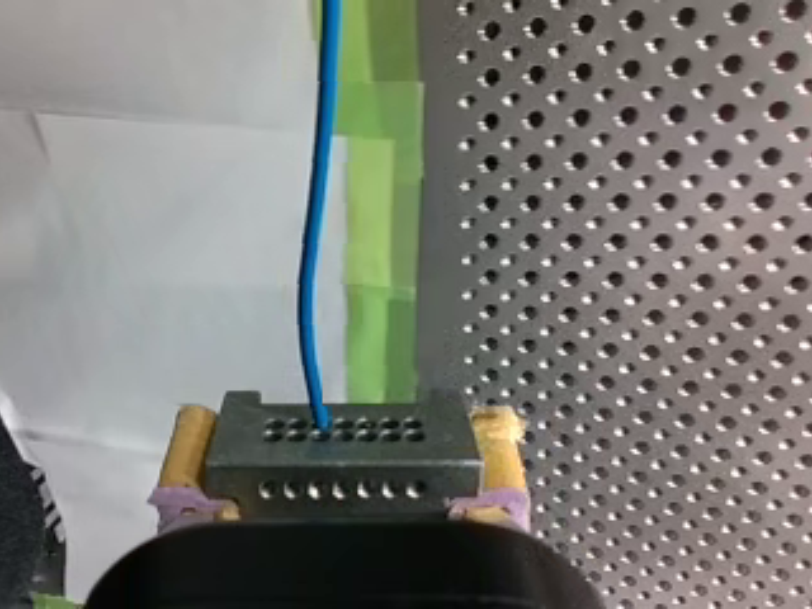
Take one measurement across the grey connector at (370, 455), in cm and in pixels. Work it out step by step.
Real size: about 4.1 cm
Edges: (206, 455), (478, 455)
Size in the image = 478 - 206 = 272 px
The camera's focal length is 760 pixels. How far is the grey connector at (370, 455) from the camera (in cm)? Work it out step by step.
Distance from the camera = focal length * real size / size in the image = 760 * 4.1 / 272 = 11.5 cm
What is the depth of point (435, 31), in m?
0.348
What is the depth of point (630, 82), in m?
0.335
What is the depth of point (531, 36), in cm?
33.8
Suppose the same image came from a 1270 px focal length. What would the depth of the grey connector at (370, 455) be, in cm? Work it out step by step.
Distance from the camera = focal length * real size / size in the image = 1270 * 4.1 / 272 = 19.1 cm
